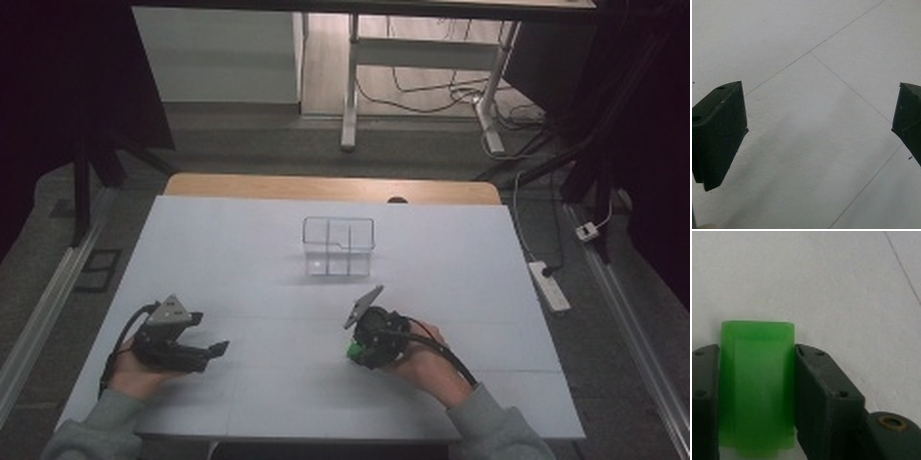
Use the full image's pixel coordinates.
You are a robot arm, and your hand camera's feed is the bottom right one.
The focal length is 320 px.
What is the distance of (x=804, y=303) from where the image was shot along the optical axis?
117mm

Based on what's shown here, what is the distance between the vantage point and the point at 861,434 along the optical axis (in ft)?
0.244

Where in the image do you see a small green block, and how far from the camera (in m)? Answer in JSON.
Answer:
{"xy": [757, 388], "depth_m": 0.084}

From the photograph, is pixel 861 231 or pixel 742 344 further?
pixel 861 231

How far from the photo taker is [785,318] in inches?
4.52

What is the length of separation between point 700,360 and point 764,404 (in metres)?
0.021

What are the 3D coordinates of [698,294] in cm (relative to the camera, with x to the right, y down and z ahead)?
(-3.8, -1.8, 10.9)

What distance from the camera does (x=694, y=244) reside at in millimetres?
110

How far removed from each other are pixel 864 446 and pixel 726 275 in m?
0.073

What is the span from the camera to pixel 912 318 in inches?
4.97

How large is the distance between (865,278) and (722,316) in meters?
0.054

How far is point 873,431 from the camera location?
70 mm

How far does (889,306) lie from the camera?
12.5 cm

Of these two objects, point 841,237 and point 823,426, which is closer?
point 823,426

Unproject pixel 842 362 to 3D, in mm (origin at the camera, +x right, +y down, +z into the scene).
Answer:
(12, 6, 118)

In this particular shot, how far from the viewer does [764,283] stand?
115 millimetres

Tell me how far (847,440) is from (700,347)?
59 millimetres

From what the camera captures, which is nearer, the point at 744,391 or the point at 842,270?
the point at 744,391
